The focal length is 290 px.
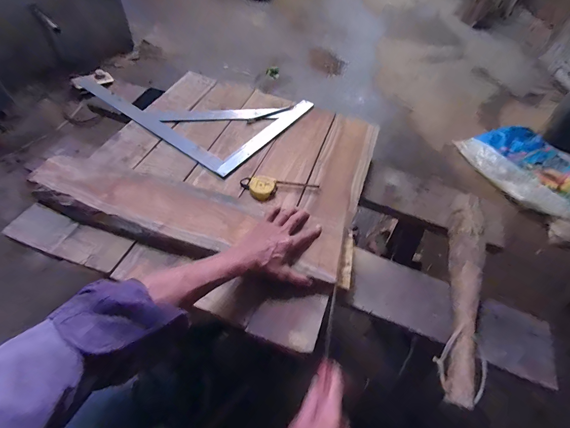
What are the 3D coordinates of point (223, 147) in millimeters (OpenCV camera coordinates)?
(-160, -174, 763)

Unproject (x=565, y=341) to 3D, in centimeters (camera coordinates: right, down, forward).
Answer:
(103.5, 47.0, 106.7)

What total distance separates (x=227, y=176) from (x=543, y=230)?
1474 mm

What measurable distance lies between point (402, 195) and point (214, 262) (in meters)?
0.54

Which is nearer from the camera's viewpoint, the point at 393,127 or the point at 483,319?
the point at 483,319

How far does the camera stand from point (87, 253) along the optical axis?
1.858 ft

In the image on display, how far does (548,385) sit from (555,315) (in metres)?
0.87

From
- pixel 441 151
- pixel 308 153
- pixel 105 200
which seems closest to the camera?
pixel 105 200

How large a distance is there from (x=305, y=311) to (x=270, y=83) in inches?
71.17

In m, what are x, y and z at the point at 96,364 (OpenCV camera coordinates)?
(-0.184, 0.147, 0.287)

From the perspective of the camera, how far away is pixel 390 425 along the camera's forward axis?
2.728 ft

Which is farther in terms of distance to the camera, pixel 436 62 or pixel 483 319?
pixel 436 62

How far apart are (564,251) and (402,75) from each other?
4.733 ft

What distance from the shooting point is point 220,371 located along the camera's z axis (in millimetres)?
826

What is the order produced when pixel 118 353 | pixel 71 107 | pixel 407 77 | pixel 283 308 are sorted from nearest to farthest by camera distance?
pixel 118 353, pixel 283 308, pixel 71 107, pixel 407 77

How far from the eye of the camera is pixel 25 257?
3.587ft

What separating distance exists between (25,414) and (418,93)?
2249mm

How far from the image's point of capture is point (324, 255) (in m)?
0.56

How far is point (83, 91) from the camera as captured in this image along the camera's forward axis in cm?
151.9

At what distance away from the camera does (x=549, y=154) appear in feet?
5.13

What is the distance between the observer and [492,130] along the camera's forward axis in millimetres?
1712

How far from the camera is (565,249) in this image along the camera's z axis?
1.22 meters
